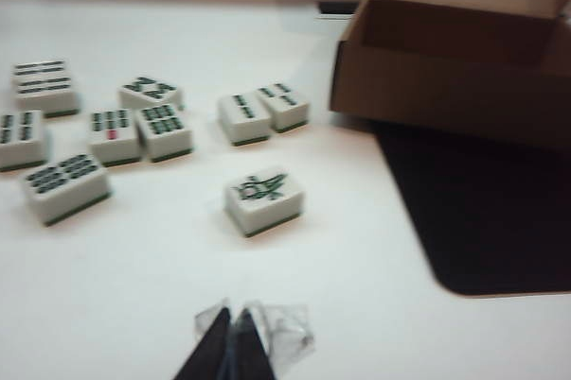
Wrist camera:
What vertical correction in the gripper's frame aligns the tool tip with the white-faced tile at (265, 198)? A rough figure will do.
You'd move 3 inches down.
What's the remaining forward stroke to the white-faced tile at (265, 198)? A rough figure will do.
6 inches in the pointing direction.
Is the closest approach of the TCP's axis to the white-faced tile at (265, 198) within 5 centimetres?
No
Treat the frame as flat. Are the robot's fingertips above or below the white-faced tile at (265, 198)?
In the frame, the robot's fingertips are below the white-faced tile at (265, 198).
